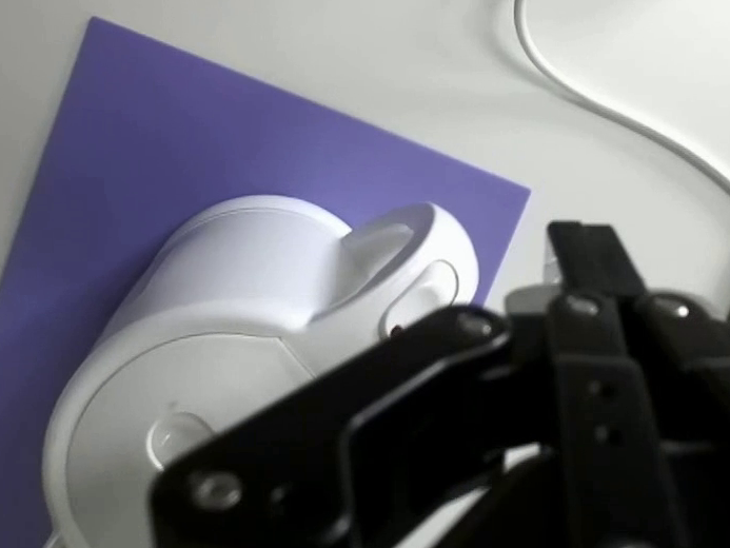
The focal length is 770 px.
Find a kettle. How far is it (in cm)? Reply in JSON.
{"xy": [188, 396], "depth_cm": 26.3}
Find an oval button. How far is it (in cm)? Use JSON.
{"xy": [426, 291], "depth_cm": 28.3}
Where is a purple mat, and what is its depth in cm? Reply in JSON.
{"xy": [125, 112], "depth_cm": 41.6}
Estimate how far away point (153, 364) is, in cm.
26.1
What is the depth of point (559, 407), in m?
0.10
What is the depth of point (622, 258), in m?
0.15
